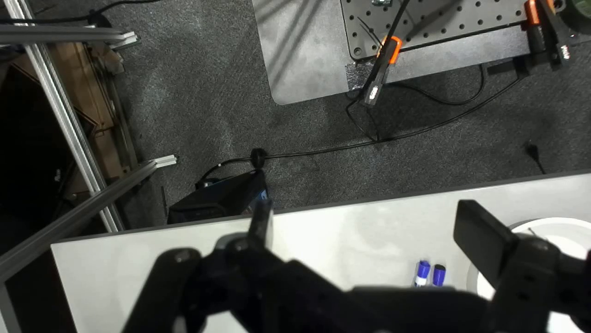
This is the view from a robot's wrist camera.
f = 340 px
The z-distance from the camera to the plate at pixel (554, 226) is 0.528 m.
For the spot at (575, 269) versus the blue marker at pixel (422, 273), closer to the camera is the spot at (575, 269).
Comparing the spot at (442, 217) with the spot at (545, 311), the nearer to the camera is the spot at (545, 311).
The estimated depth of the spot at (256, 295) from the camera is 0.101 m.
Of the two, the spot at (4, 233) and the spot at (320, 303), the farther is the spot at (4, 233).
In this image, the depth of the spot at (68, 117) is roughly 1.111 m.
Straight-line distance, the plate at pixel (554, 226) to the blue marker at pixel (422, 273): 0.213 m.
